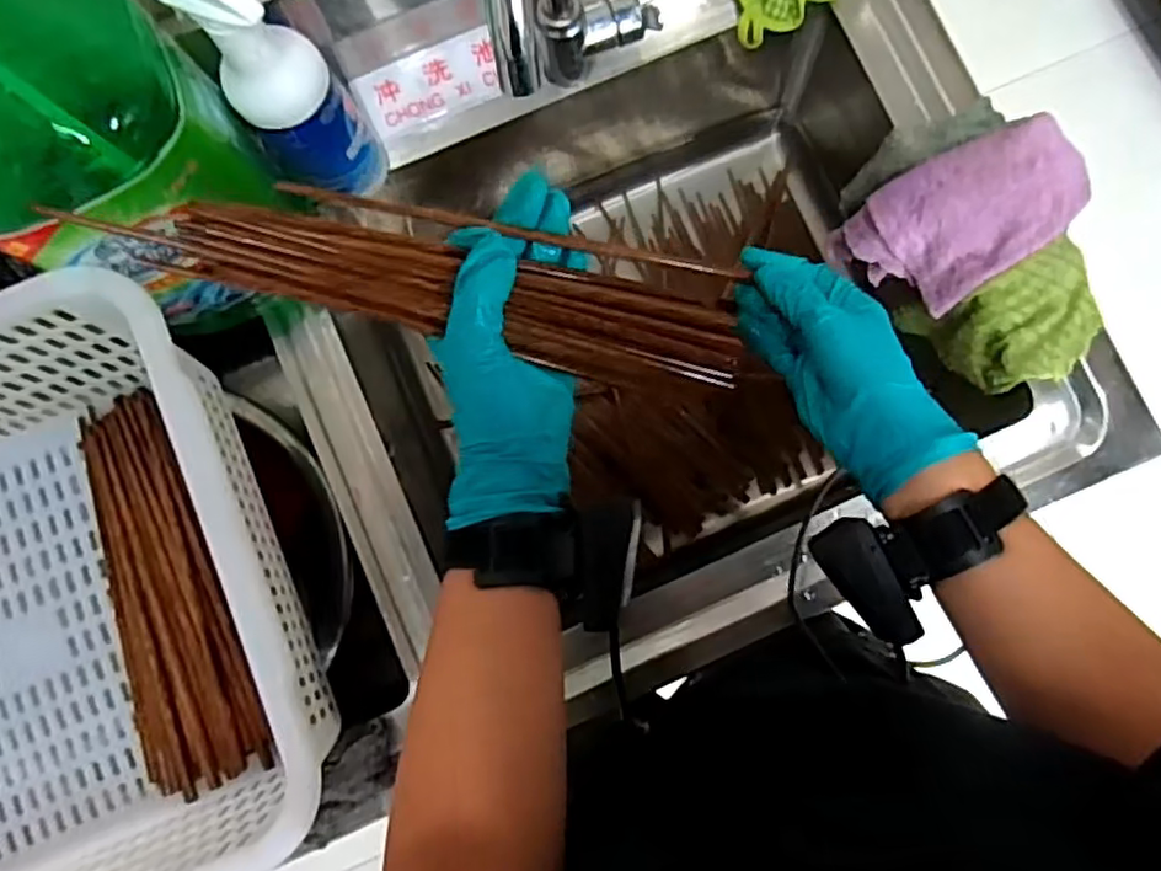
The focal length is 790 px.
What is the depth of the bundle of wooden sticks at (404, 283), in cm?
41.3
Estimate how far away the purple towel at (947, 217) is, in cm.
68.3
